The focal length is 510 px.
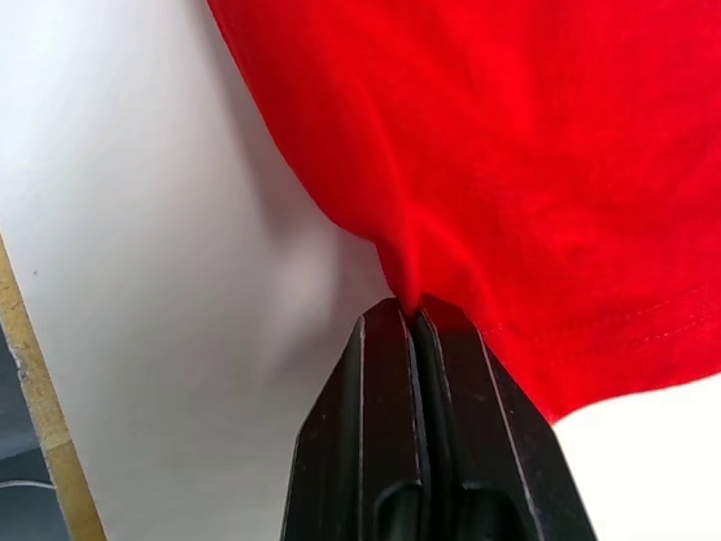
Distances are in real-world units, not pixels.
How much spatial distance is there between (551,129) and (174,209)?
8.9 centimetres

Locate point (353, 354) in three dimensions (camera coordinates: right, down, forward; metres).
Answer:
(-0.001, 0.012, 0.072)

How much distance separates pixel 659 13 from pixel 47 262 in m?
0.16

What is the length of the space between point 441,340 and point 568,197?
59 mm

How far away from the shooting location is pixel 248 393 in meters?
0.11

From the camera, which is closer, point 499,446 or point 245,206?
point 499,446

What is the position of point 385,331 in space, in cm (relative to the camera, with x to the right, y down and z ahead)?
(0.4, 0.9, 7.6)

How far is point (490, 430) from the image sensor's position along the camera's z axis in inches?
2.43

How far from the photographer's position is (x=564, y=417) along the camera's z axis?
0.355 feet

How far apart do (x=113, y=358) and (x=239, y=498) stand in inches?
1.53

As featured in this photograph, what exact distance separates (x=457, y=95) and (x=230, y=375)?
0.08 m

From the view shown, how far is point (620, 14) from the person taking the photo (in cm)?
12.1

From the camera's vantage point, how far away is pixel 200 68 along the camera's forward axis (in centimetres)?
12.1

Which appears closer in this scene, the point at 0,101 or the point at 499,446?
the point at 499,446

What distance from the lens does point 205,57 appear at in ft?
0.40

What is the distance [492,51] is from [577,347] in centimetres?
7.0

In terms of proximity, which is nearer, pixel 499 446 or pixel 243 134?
pixel 499 446

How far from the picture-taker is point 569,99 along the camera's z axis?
0.388 ft

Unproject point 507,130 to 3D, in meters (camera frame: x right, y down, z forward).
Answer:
(0.033, -0.032, 0.113)

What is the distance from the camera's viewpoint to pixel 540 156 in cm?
11.4

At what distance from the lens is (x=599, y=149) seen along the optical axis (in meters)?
0.12
